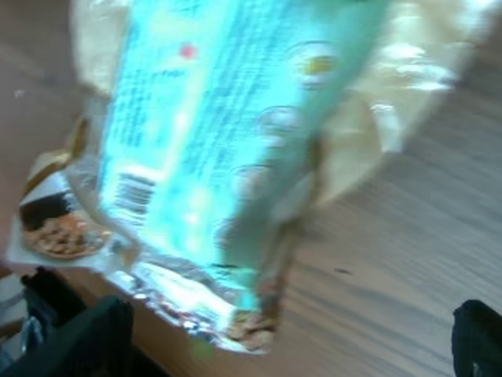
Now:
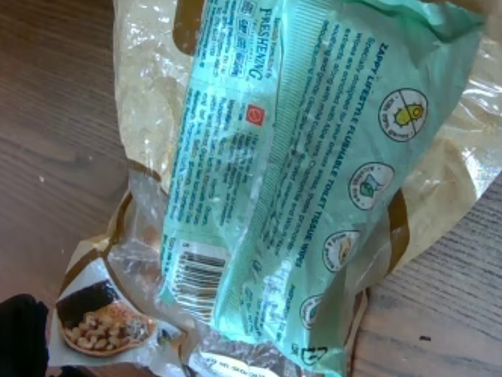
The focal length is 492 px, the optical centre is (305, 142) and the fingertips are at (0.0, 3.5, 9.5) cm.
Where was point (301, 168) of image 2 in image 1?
[223, 105]
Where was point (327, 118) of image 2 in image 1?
[246, 61]
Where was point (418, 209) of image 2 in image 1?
[335, 154]
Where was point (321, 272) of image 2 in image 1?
[232, 199]
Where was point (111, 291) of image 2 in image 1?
[71, 202]
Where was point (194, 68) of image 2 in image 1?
[136, 2]
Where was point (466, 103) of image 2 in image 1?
[385, 60]
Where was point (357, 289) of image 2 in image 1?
[278, 220]
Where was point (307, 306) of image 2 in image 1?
[217, 227]
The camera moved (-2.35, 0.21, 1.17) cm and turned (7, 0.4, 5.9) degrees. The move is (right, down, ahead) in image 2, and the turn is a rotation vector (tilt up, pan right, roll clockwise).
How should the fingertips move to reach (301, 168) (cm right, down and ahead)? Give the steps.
Match in image 1: (223, 105)
Lens distortion: small
Corrected for the turn = (223, 105) rotated by (-7, -0.4, -5.9) degrees = (219, 174)
Parallax in x = 219 - 301 = -82 px
Pixels from centre = 219 - 305 = -86 px
Depth = (focal length · move right - pixels from centre · move ahead) / parallax = (492 · (-2.35) - (-86) · 1.17) / (-82) = (-1156.2 - (-100.62)) / (-82) = -1055.58 / (-82) = 12.9 cm
Right of the camera = (x - centre x) · depth / focal length = (301 - 305) · 12.9 / 492 = -0.1 cm
Down from the camera = (y - centre y) · depth / focal length = (168 - 142) · 12.9 / 492 = 0.7 cm
Offset = (right, down, depth) - fingertips = (-0.1, 0.7, 12.9) - (0.0, 3.5, 9.5) = (-0.1, -2.8, 3.4) cm
Would the fingertips close on that exact spot? no
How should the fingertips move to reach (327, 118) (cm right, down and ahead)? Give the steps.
Match in image 1: (246, 61)
Lens distortion: small
Corrected for the turn = (246, 61) rotated by (-7, -0.4, -5.9) degrees = (238, 128)
Parallax in x = 238 - 327 = -89 px
Pixels from centre = 238 - 305 = -67 px
Depth = (focal length · move right - pixels from centre · move ahead) / parallax = (492 · (-2.35) - (-67) · 1.17) / (-89) = (-1156.2 - (-78.39)) / (-89) = -1077.81 / (-89) = 12.1 cm
Right of the camera = (x - centre x) · depth / focal length = (327 - 305) · 12.1 / 492 = 0.5 cm
Down from the camera = (y - centre y) · depth / focal length = (118 - 142) · 12.1 / 492 = -0.6 cm
Offset = (right, down, depth) - fingertips = (0.5, -0.6, 12.1) - (0.0, 3.5, 9.5) = (0.5, -4.1, 2.6) cm
Would the fingertips close on that exact spot? no
